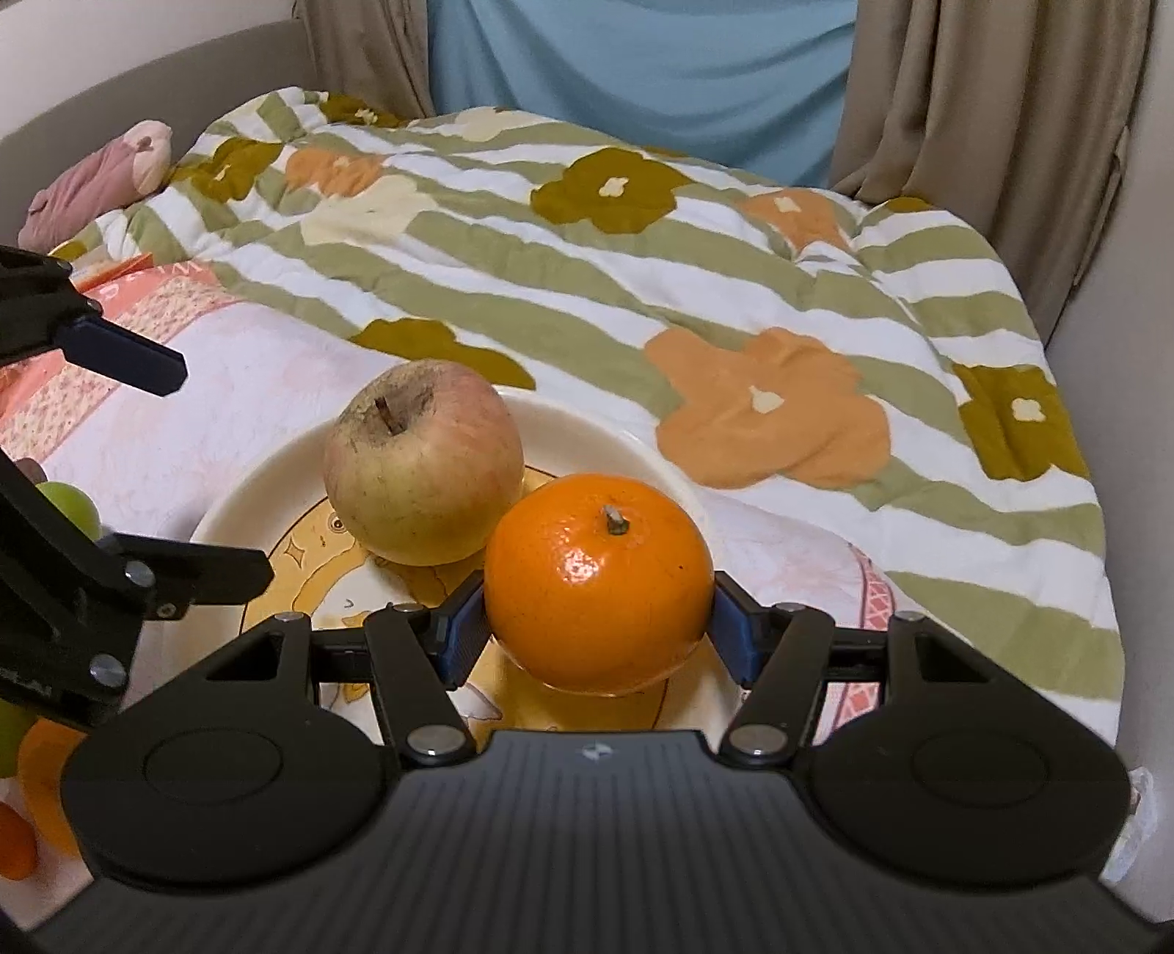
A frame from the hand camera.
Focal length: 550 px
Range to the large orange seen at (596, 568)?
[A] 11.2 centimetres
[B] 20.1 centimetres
[A]
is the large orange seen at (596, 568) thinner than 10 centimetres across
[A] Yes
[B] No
[A]
